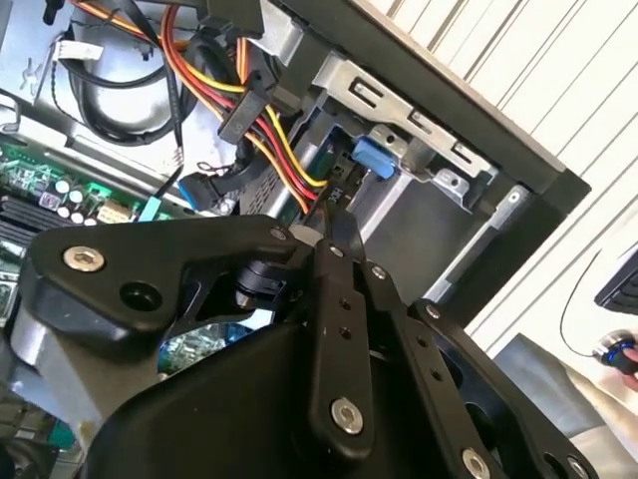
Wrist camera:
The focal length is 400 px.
Report the depth value at the disk at (366, 155). Give it in centimetres. -> 15.1 cm
what is distance of the spot at pixel (50, 379) to the camera
Give it in centimetres. -> 6.4 cm
So how far away from us is the spot at pixel (565, 188) in this picture? Give it in centimetres. -> 15.9 cm
What's the depth to the spot at pixel (338, 20)? Give it in centimetres. -> 11.6 cm
Estimate the distance between the camera and the spot at pixel (340, 141). Give it in centimetres. -> 16.1 cm
Along the viewing direction, how far away is the spot at pixel (548, 191)? Give it in centimetres. -> 15.9 cm
In this picture, how far from the camera is the spot at pixel (625, 249)? Give it in centimetres. -> 58.2 cm
What's the camera depth reading for the spot at pixel (317, 149)? Give it in centimetres. -> 16.0 cm
